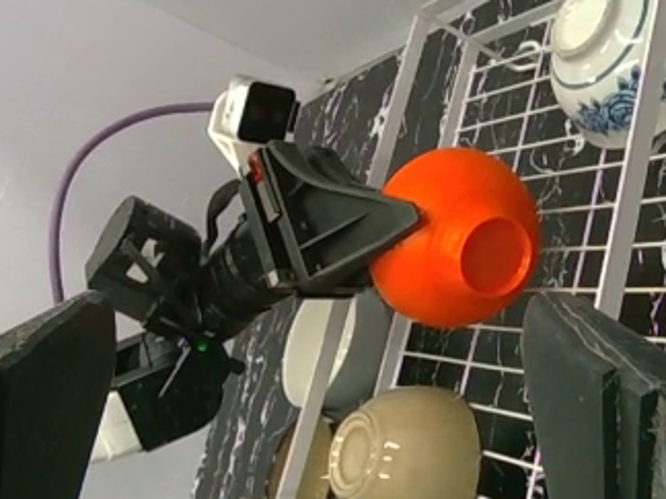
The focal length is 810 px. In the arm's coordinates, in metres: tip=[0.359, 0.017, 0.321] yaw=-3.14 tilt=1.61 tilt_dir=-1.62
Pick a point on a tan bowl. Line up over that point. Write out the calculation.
Tan bowl: pixel (405, 452)
Spot straight below the gripper: right of the image
Error right in the image ≈ -0.251 m
Error up in the image ≈ 0.136 m
Image right, in the arm's axes = (cos(yaw), sin(yaw)) = (cos(-3.14), sin(-3.14)) = (-1.000, -0.002)
Image up, in the arm's axes = (-sin(yaw), cos(yaw)) = (0.002, -1.000)
Move = error right × image right + error up × image up = -0.251 × (-1.000, -0.002) + 0.136 × (0.002, -1.000) = (0.251, -0.135) m
Target = tip + move = (0.359, 0.017) + (0.251, -0.135) = (0.610, -0.118) m
Length of the move = √(0.251² + (-0.135)²) = 0.285 m
Lined up already (within 0.02 m)? 0.285 ≥ 0.02, so no
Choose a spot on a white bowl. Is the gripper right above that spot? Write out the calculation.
White bowl: pixel (601, 25)
Spot straight below the gripper: right of the image
Error right in the image ≈ -0.028 m
Error up in the image ≈ 0.288 m
Image right, in the arm's axes = (cos(yaw), sin(yaw)) = (cos(-3.14), sin(-3.14)) = (-1.000, -0.002)
Image up, in the arm's axes = (-sin(yaw), cos(yaw)) = (0.002, -1.000)
Move = error right × image right + error up × image up = -0.028 × (-1.000, -0.002) + 0.288 × (0.002, -1.000) = (0.029, -0.288) m
Target = tip + move = (0.359, 0.017) + (0.029, -0.288) = (0.388, -0.271) m
Length of the move = √(0.029² + (-0.288)²) = 0.289 m
Lined up (within 0.02 m)? 0.289 ≥ 0.02, so no
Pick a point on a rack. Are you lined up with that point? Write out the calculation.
Rack: pixel (623, 214)
Spot straight below the gripper: right of the image
Error right in the image ≈ -0.052 m
Error up in the image ≈ 0.165 m
Image right, in the arm's axes = (cos(yaw), sin(yaw)) = (cos(-3.14), sin(-3.14)) = (-1.000, -0.002)
Image up, in the arm's axes = (-sin(yaw), cos(yaw)) = (0.002, -1.000)
Move = error right × image right + error up × image up = -0.052 × (-1.000, -0.002) + 0.165 × (0.002, -1.000) = (0.052, -0.165) m
Target = tip + move = (0.359, 0.017) + (0.052, -0.165) = (0.411, -0.148) m
Length of the move = √(0.052² + (-0.165)²) = 0.173 m
Lined up (within 0.02 m)? 0.173 ≥ 0.02, so no
